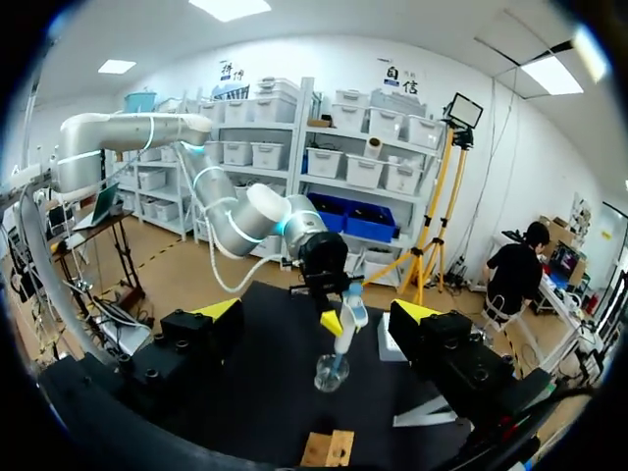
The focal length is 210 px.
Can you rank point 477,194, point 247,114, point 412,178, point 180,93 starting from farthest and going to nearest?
point 180,93
point 477,194
point 247,114
point 412,178

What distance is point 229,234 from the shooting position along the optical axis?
0.408 m

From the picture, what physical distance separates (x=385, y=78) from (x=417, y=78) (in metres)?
0.362

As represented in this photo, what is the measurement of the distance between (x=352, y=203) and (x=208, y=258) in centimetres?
165.4

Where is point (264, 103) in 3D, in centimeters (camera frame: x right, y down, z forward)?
(-46.1, -107.8, 150.1)

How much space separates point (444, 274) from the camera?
7.225 feet

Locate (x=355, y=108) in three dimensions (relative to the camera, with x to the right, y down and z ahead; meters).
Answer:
(0.304, -0.978, 1.456)

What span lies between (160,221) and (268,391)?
114.95 inches

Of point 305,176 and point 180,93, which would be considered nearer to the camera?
point 305,176

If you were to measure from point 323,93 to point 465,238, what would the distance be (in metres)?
2.297

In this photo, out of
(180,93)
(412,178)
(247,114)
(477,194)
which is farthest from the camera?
(180,93)

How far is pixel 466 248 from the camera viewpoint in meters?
2.033

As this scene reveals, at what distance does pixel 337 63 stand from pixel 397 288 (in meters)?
2.430

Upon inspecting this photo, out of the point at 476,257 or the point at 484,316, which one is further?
the point at 476,257

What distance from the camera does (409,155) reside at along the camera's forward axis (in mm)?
1734

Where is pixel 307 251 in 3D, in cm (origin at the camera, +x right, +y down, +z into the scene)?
(-1.7, 3.5, 32.5)

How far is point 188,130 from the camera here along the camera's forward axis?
46.2cm

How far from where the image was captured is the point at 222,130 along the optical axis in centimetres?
212.5

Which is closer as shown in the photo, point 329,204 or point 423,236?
point 423,236

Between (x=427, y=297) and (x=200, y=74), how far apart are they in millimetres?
4017

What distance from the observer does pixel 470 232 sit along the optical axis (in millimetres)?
1954

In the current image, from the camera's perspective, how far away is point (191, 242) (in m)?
2.205

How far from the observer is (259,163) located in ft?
5.715
